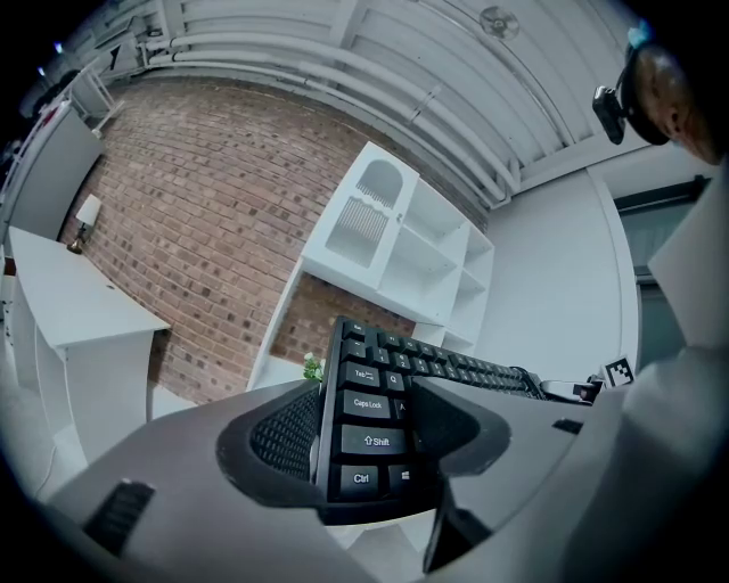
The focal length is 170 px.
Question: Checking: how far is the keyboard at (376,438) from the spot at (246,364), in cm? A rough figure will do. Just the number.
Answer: 91

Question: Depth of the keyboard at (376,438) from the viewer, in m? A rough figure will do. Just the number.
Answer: 0.08

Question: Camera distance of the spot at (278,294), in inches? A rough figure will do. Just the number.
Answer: 31

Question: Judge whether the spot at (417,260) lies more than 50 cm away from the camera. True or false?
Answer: true

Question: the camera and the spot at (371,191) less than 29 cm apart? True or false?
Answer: false

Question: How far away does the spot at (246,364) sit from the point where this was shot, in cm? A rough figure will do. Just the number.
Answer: 72

